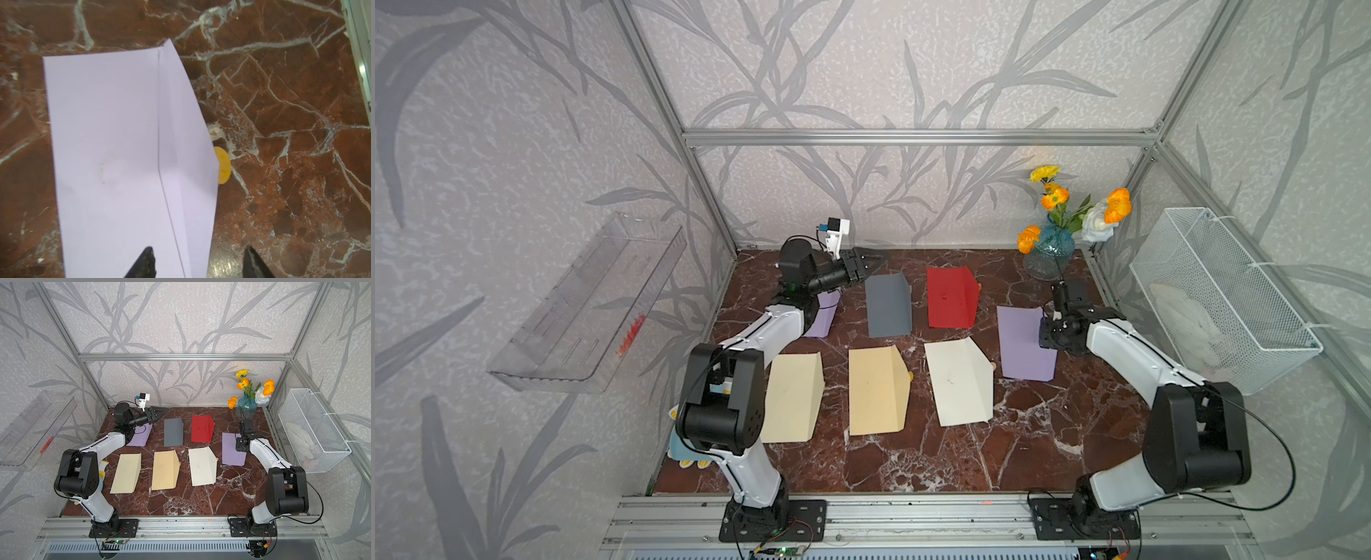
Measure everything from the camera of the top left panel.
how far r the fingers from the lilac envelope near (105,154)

roughly 12.9 centimeters

